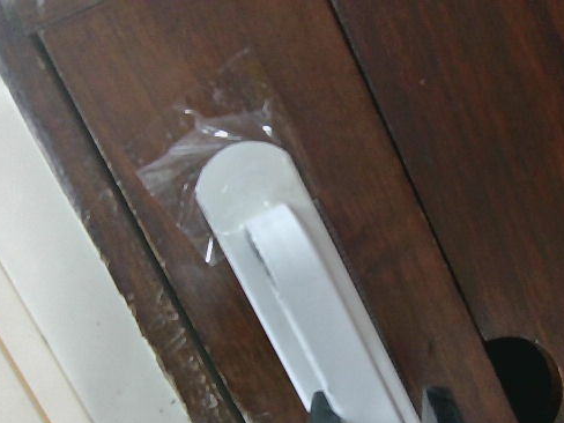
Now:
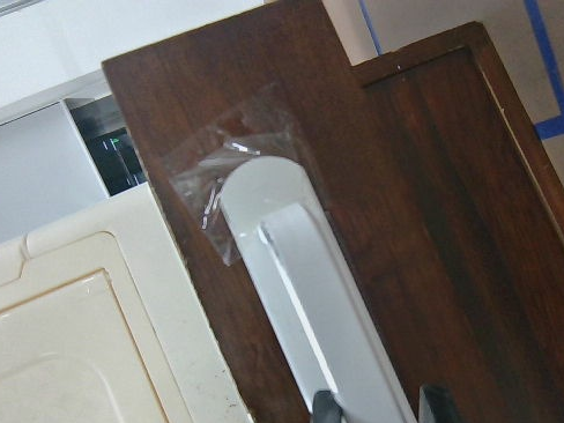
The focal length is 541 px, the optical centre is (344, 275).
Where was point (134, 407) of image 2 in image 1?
out of view
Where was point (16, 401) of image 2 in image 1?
out of view
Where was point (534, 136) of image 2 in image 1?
out of view
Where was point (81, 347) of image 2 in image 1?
out of view
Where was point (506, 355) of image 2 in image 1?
out of view
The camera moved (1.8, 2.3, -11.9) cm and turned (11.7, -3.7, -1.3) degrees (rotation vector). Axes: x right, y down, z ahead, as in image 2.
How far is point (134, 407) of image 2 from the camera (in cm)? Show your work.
Same point in image 1: out of view, so can't triangulate
Depth by eye ≈ 27.8 cm
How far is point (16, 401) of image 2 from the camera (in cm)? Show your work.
Same point in image 1: out of view, so can't triangulate
Depth by eye ≈ 27.0 cm
